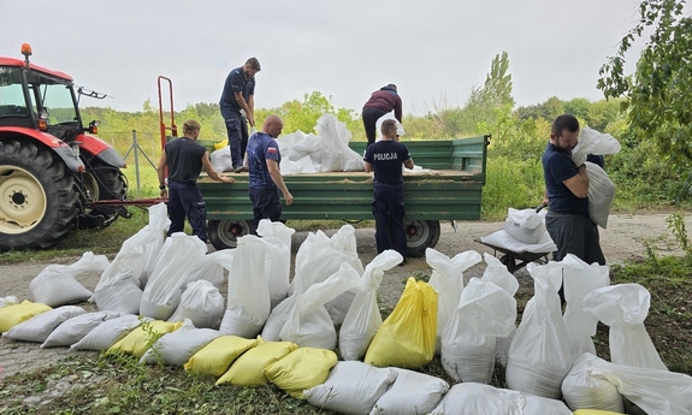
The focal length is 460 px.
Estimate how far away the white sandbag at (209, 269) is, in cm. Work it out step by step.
Opposite edges: (185, 284), (235, 249)
Physical size ≈ 47.1 cm
Size in pixels = √((235 − 185)² + (284 − 249)²) = 61 px
Distance from the camera = focal length × physical size / size in pixels = 460 × 47.1 / 61 = 355.2 cm
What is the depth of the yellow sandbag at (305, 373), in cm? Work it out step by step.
Opposite edges: (278, 388), (328, 349)
Physical size ≈ 33.3 cm
Size in pixels = √((328 − 278)² + (388 − 349)²) = 63 px
Distance from the camera = focal length × physical size / size in pixels = 460 × 33.3 / 63 = 243.1 cm
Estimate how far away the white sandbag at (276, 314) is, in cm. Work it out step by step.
Opposite edges: (293, 294), (274, 341)
Physical size ≈ 32.8 cm
Size in pixels = √((293 − 274)² + (341 − 294)²) = 51 px
Distance from the camera = focal length × physical size / size in pixels = 460 × 32.8 / 51 = 295.8 cm
